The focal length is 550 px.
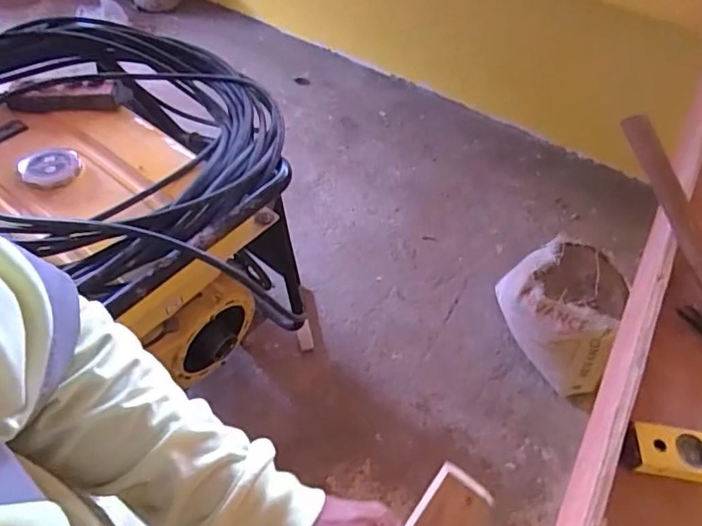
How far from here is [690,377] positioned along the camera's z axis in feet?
2.257

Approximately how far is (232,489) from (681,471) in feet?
1.658

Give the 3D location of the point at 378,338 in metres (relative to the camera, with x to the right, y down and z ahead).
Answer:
(0.075, 0.206, 1.525)

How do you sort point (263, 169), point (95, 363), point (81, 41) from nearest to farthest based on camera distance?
point (95, 363), point (263, 169), point (81, 41)

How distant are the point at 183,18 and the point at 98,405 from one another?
2.218 metres

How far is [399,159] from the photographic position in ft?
6.471

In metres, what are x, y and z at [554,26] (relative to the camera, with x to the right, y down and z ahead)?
(0.670, -0.783, 1.762)

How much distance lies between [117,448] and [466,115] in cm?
201.3

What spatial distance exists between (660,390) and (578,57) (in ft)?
4.889

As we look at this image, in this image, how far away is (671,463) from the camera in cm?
61.0

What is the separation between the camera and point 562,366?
1.385 m

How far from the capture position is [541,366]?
1433 mm

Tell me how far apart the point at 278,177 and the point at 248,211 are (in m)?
0.092

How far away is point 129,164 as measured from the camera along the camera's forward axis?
94.4 cm

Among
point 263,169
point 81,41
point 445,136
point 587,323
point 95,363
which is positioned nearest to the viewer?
point 95,363

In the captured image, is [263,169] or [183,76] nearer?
[263,169]

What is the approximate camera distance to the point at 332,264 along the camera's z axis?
1670 millimetres

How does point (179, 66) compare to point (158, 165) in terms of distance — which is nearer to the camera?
point (158, 165)

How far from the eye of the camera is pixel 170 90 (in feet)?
4.088

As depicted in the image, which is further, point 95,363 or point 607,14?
point 607,14

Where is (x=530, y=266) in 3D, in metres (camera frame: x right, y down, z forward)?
(0.484, 0.007, 1.477)

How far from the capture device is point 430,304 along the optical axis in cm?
161.6

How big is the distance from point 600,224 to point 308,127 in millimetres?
1080
